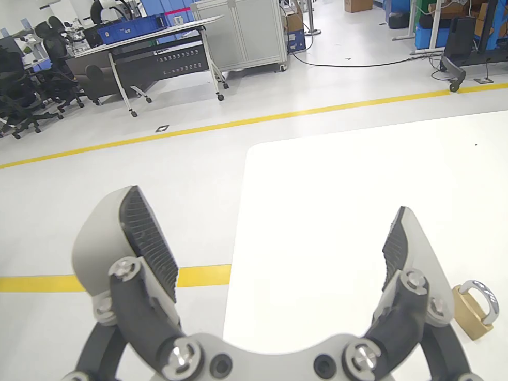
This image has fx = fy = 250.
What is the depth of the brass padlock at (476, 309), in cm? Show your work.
True span: about 4.7 cm
Edge pixels: (460, 285), (490, 330)
Apparent span = sqrt((490 - 460)^2 + (330 - 285)^2) = 54 px
Depth = focal length * true span / apparent span = 250 * 4.7 / 54 = 21.8 cm
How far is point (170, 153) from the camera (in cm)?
201.4
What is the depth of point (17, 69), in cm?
290.5
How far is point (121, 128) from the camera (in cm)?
259.0
